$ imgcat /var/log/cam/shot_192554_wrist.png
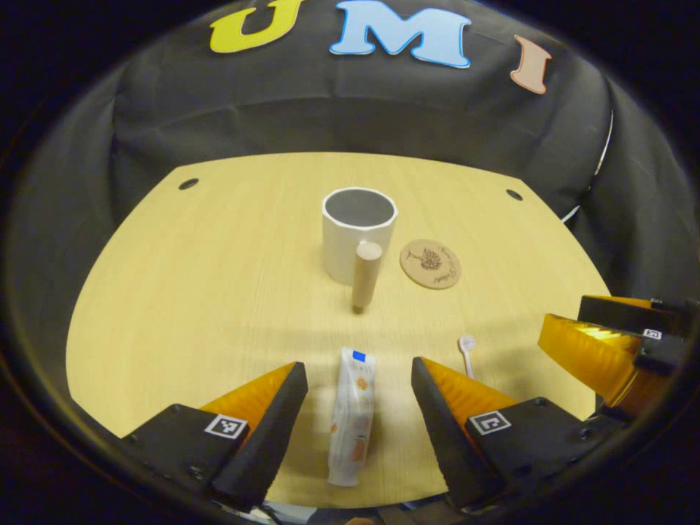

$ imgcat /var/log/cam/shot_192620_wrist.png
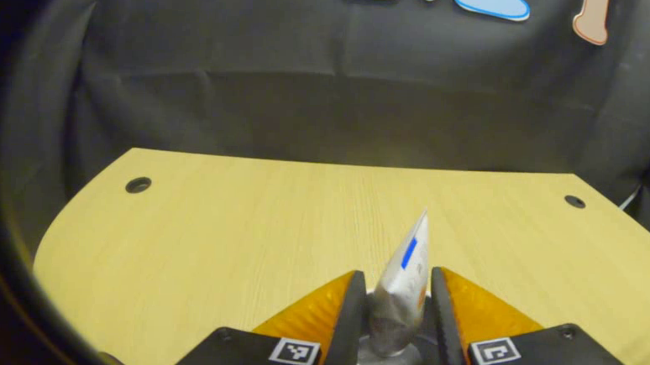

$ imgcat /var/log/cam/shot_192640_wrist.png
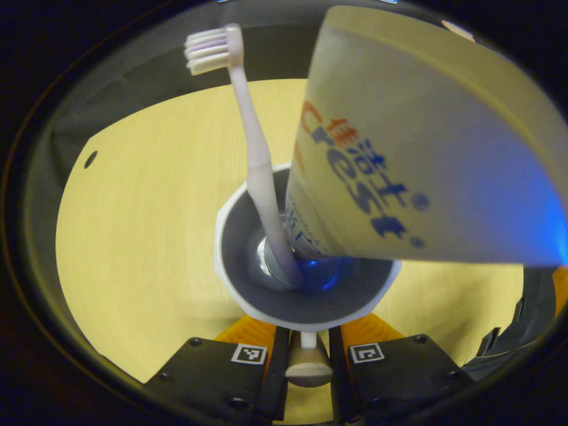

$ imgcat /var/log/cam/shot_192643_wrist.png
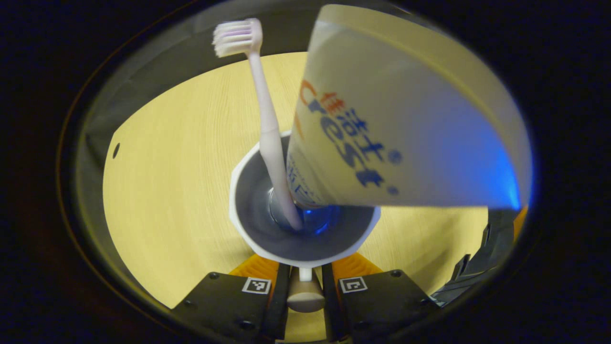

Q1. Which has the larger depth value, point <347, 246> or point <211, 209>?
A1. Point <211, 209>

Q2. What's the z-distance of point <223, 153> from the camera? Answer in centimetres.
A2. Approx. 14.5 centimetres

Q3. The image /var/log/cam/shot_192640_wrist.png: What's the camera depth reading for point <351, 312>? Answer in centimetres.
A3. Approx. 7.1 centimetres

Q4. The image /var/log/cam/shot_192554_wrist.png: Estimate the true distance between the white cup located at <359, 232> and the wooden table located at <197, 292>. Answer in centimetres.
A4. Approx. 20.4 centimetres

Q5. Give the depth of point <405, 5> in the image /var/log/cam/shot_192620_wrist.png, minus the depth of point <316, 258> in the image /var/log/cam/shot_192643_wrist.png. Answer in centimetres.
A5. 31.5 centimetres

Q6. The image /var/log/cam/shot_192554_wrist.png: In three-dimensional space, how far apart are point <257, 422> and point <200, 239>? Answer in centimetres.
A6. Approx. 30.3 centimetres

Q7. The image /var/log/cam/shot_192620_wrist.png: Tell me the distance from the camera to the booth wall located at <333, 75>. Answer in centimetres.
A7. Approx. 49.1 centimetres

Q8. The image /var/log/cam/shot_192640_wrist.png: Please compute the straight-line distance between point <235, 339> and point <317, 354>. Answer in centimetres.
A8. Approx. 4.2 centimetres

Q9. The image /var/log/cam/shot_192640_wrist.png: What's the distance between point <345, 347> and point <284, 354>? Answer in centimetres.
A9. Approx. 2.9 centimetres

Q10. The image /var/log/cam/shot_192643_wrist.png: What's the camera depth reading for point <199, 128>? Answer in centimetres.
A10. Approx. 14.1 centimetres

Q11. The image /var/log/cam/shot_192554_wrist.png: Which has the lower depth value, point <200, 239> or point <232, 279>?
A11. Point <232, 279>

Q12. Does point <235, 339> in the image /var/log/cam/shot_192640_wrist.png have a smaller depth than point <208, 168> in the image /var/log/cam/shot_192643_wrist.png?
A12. Yes

